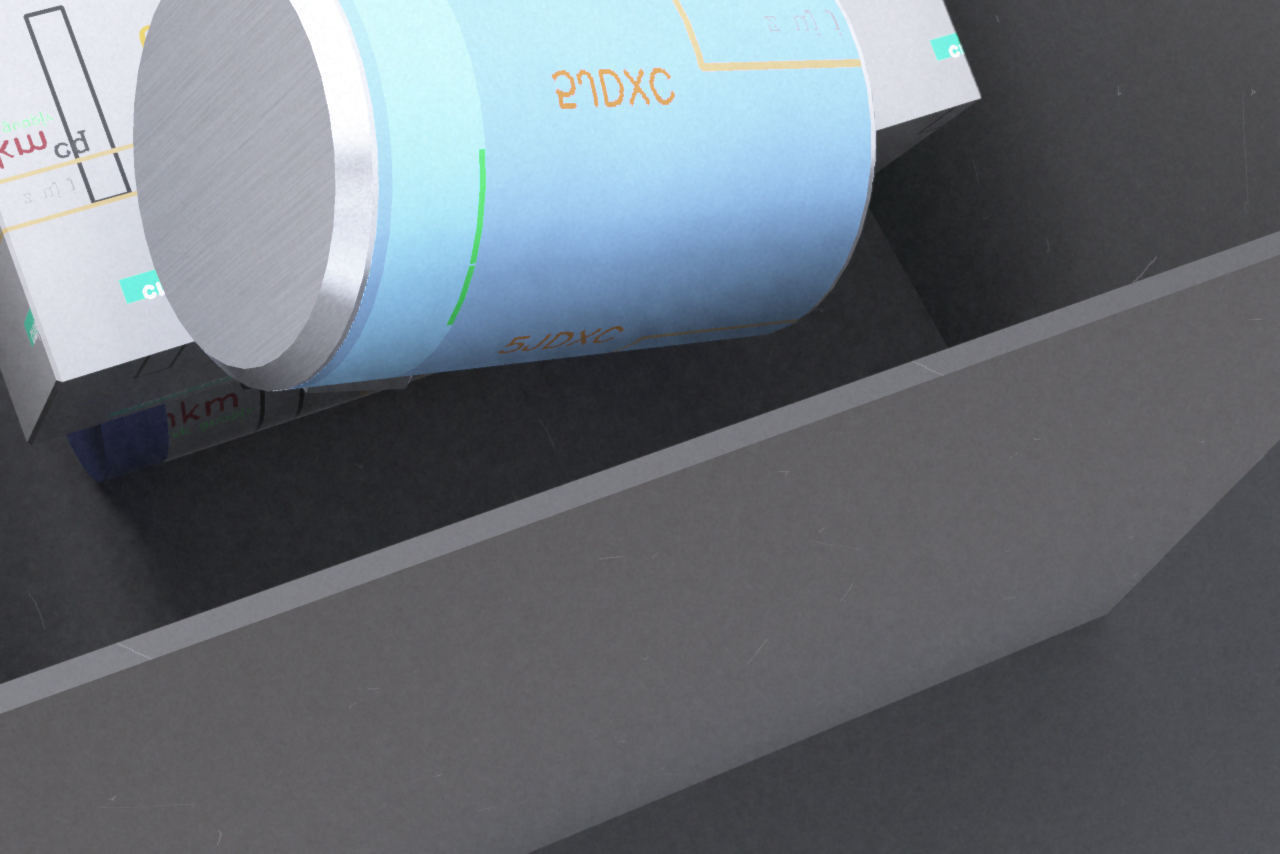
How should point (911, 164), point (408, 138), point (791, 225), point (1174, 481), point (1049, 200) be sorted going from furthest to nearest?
point (911, 164) → point (1049, 200) → point (1174, 481) → point (791, 225) → point (408, 138)

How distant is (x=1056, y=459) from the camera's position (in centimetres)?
47.0

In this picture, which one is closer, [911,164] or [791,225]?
[791,225]

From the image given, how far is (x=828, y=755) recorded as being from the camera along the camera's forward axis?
1.962ft

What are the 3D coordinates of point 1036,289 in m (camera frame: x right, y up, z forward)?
(0.098, 0.034, 0.606)

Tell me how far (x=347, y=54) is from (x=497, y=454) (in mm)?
257

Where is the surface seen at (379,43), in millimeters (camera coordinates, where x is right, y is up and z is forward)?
(-39, 57, 367)

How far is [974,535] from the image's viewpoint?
494mm

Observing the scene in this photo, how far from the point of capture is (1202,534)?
649 millimetres

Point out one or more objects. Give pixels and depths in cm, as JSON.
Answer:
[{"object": "can", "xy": [494, 177], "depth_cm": 37.7}]

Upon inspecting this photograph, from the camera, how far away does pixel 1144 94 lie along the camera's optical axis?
21.28 inches

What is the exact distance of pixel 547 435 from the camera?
618 millimetres

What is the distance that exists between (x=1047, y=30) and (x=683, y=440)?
139 mm

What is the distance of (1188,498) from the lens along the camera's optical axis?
0.55 m

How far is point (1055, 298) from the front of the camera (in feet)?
1.97

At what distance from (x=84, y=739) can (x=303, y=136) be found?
0.10m

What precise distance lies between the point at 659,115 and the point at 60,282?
0.404 feet

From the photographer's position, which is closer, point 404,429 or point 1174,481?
point 1174,481
